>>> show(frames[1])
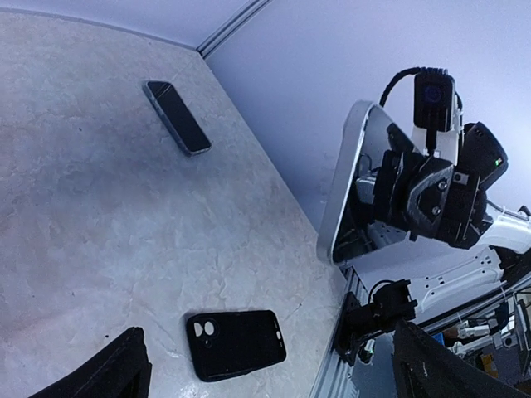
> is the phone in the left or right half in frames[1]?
left
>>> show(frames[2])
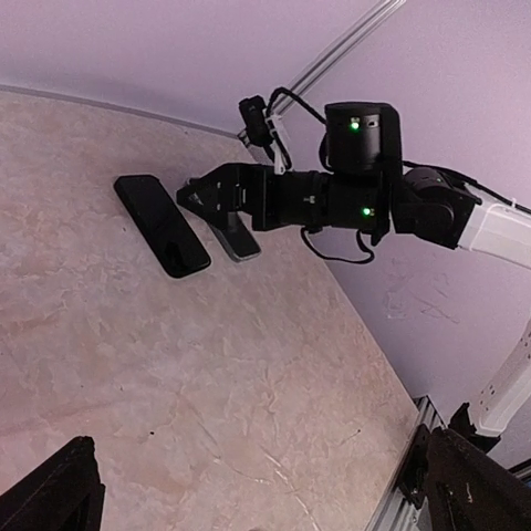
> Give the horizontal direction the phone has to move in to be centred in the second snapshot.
right
